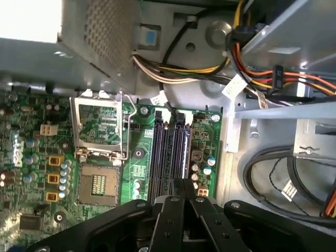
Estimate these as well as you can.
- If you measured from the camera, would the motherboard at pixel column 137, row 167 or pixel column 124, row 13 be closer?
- Pixel column 124, row 13.
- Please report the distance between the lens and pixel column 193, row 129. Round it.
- 21cm.
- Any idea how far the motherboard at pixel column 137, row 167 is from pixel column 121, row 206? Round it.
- 10cm.
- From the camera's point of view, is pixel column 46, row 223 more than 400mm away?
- No.
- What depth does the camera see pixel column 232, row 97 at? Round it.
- 19cm.
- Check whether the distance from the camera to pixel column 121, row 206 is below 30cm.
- Yes.
